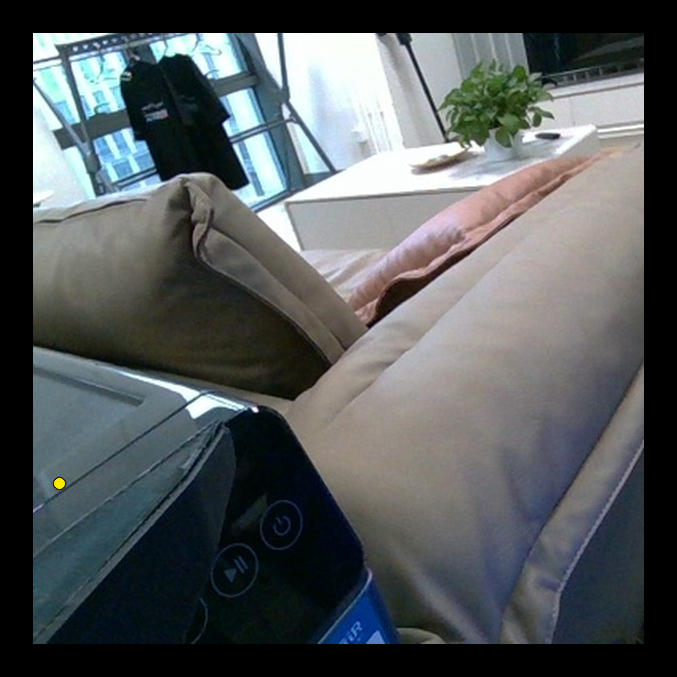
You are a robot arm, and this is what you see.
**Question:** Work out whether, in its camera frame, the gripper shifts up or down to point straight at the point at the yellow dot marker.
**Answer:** down

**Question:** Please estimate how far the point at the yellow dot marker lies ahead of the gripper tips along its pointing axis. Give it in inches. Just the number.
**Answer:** 3.7

